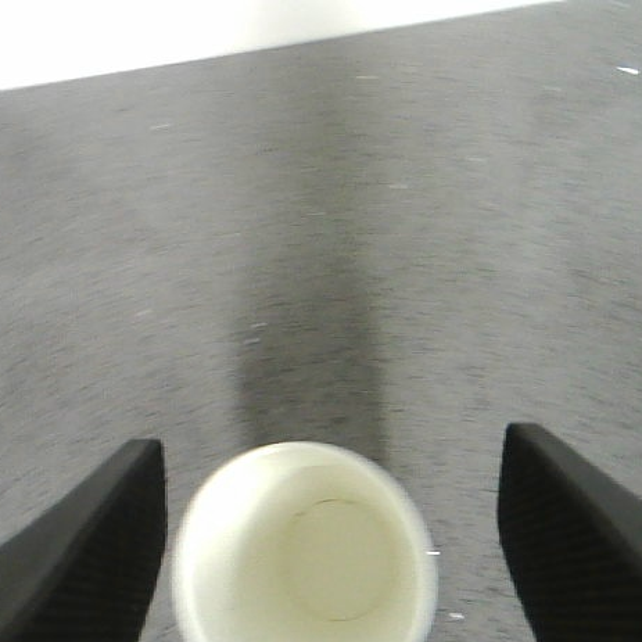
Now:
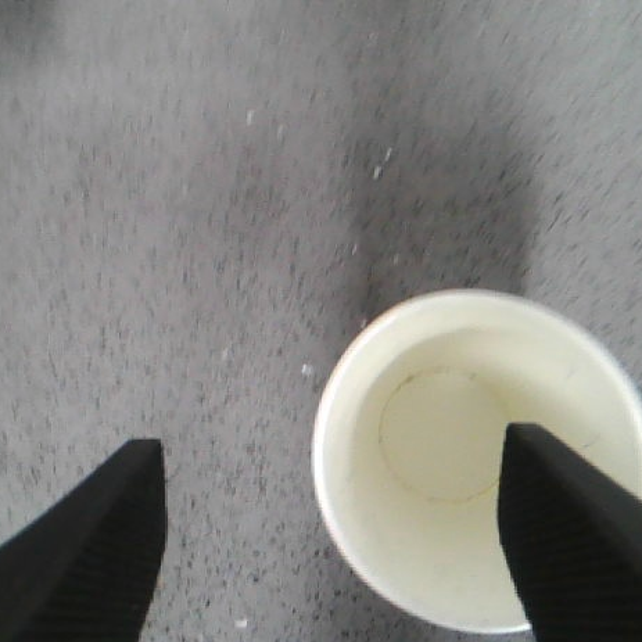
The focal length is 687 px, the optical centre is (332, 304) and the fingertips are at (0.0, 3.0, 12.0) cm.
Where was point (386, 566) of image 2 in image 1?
out of view
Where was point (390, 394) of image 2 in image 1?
[285, 529]
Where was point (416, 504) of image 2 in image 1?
[316, 626]
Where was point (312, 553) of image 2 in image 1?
out of view
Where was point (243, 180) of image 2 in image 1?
[144, 366]
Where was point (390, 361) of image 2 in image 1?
[253, 502]
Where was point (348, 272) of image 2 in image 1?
[239, 429]
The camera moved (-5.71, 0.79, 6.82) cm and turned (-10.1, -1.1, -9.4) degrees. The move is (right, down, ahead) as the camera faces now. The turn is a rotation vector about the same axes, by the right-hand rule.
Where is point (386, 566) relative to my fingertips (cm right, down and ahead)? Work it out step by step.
In image 1: out of view, so can't triangulate
Depth by eye ≈ 20.6 cm
Right of the camera = (x - centre x) * depth / focal length = (386 - 332) * 20.6 / 687 = 1.6 cm
Down from the camera = (y - centre y) * depth / focal length = (566 - 304) * 20.6 / 687 = 7.9 cm
Offset = (right, down, depth) - fingertips = (1.6, 7.9, 20.6) - (0.0, 3.0, 12.0) = (1.6, 4.9, 8.6) cm
Is that point where the fingertips would close? no
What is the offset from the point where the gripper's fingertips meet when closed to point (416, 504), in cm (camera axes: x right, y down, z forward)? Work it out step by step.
In image 1: (316, 626)
Lens distortion: small
With the camera's turn undone = (316, 626) rotated by (10.1, 1.1, 9.4) degrees = (290, 483)
Disparity in x = 290 - 416 = -126 px
Pixels from centre = 290 - 332 = -42 px
Depth = (focal length * move right - pixels from centre * move ahead) / disparity = (687 * (-5.71) - (-42) * 6.82) / (-126) = (-3922.77 - (-286.44)) / (-126) = -3636.33 / (-126) = 28.9 cm
Right of the camera = (x - centre x) * depth / focal length = (416 - 332) * 28.9 / 687 = 3.5 cm
Down from the camera = (y - centre y) * depth / focal length = (504 - 304) * 28.9 / 687 = 8.4 cm
Offset = (right, down, depth) - fingertips = (3.5, 8.4, 28.9) - (0.0, 3.0, 12.0) = (3.5, 5.4, 16.9) cm
Is that point where the fingertips would close? no
